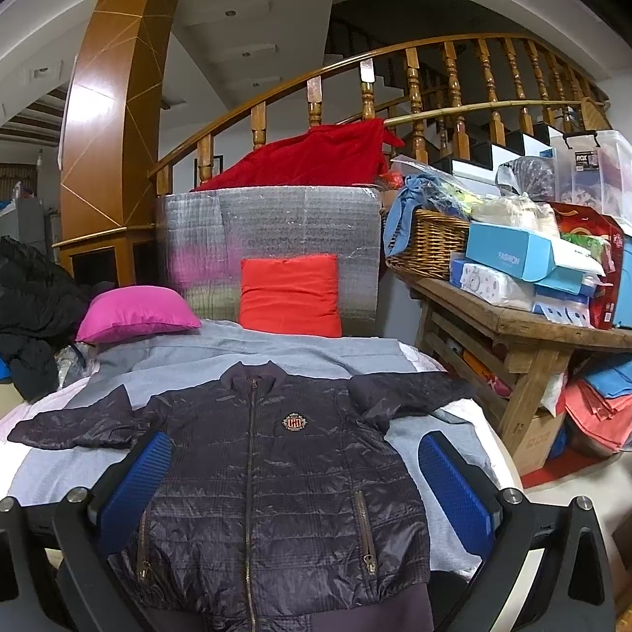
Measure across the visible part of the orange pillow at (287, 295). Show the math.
Actual size ≈ 39.5 cm
Edges: (241, 295), (338, 295)
Apparent size = 338 − 241 = 97 px
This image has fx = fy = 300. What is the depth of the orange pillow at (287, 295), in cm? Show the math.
Depth = focal length × actual size ÷ apparent size = 300 × 39.5 ÷ 97 = 122.2 cm
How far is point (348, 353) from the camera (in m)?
0.926
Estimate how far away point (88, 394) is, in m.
0.705
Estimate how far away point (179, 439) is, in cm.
53.3
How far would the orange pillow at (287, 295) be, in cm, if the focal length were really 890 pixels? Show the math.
Depth = focal length × actual size ÷ apparent size = 890 × 39.5 ÷ 97 = 362.4 cm
